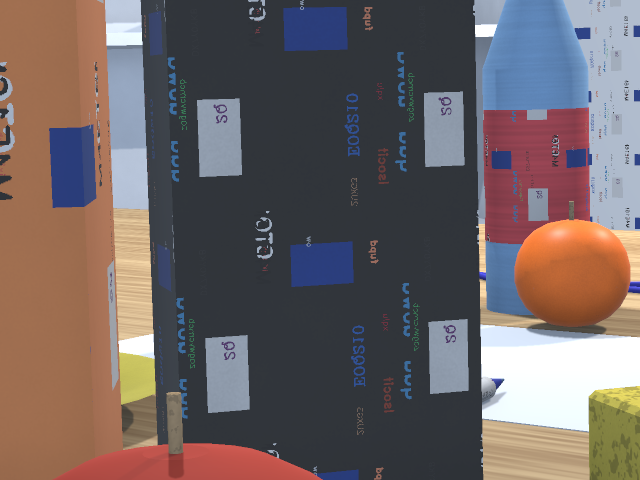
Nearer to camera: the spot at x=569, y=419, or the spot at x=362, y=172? the spot at x=362, y=172
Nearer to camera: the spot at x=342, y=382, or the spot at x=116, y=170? the spot at x=342, y=382
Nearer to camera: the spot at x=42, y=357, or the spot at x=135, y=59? the spot at x=42, y=357
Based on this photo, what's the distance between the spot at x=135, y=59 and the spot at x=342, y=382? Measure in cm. 168.2 centimeters
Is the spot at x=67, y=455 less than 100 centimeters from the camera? yes
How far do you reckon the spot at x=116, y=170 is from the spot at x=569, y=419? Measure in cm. 152.0 centimeters
